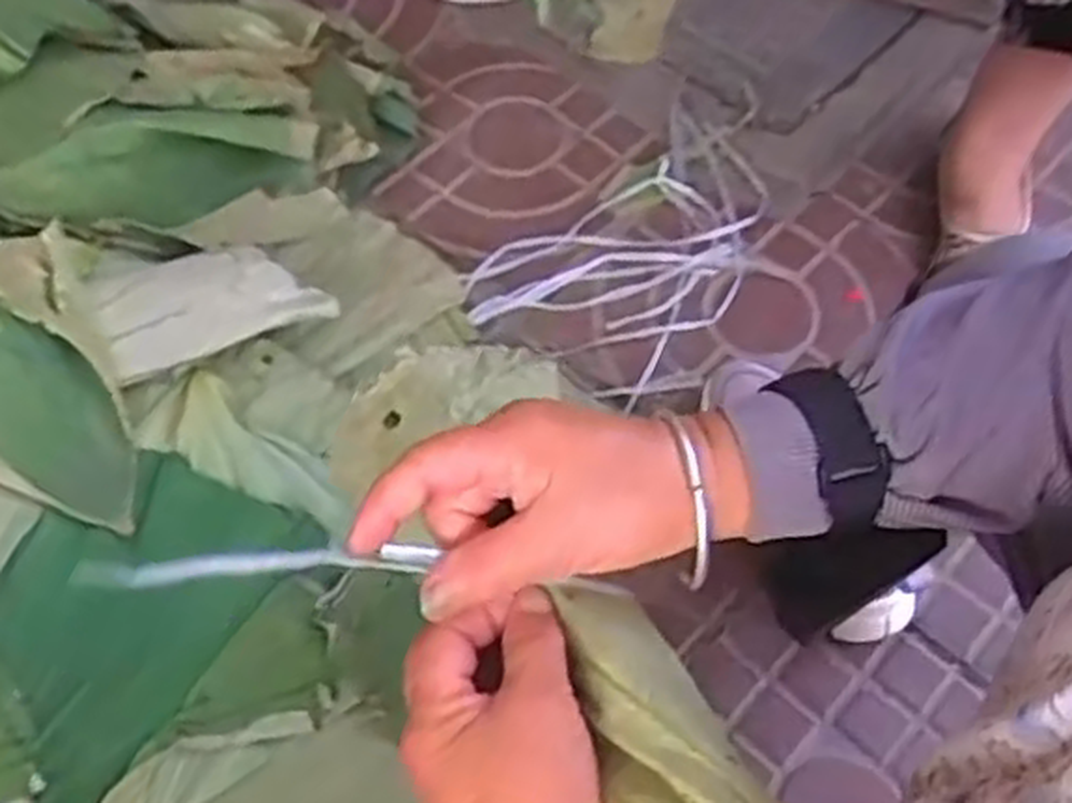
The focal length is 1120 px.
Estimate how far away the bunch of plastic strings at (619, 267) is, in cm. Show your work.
Opposite edges: (472, 324), (752, 87)
Real span ≈ 34.4 cm
Apparent span = √((752 - 472)² + (324 - 87)²) = 367 px
Distance = focal length × real span / apparent span = 1120 × 34.4 / 367 = 105.0 cm
